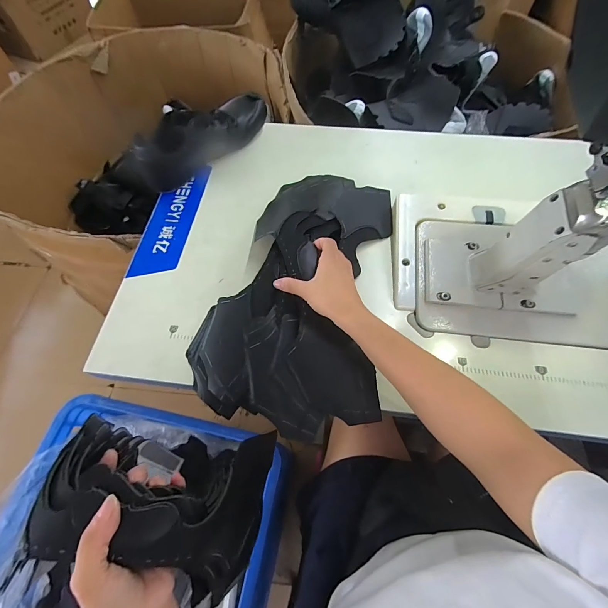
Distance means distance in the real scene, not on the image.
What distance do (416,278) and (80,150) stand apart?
1.216 meters

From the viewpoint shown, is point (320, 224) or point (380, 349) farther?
point (320, 224)

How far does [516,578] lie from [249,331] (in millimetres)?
322

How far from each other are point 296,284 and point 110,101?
1.159 m

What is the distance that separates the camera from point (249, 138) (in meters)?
0.597

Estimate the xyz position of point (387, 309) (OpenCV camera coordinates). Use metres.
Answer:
(0.121, 0.008, 0.445)

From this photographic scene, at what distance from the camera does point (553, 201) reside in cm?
31.6

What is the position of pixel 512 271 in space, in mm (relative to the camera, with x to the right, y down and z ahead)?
(252, -39, 375)

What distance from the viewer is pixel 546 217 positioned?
0.323 m

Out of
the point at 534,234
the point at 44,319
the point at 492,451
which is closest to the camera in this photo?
the point at 492,451

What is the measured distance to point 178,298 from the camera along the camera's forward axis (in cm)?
46.3

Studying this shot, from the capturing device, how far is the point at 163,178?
0.550 m

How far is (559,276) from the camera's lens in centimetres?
44.3

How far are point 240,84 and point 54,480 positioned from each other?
1.243m

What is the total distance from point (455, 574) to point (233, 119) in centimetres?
67.6

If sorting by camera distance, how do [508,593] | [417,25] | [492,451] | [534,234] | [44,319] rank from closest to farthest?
[508,593] < [492,451] < [534,234] < [417,25] < [44,319]

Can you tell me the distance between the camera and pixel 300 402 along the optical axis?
0.378 metres

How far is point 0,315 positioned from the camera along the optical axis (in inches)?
56.30

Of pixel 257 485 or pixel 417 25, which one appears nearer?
pixel 257 485

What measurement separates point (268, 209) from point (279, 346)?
0.251 meters

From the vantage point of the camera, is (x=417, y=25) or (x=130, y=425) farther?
(x=417, y=25)

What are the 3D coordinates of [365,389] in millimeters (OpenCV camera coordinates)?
(78, 107, 390)

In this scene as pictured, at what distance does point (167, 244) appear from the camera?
507 millimetres
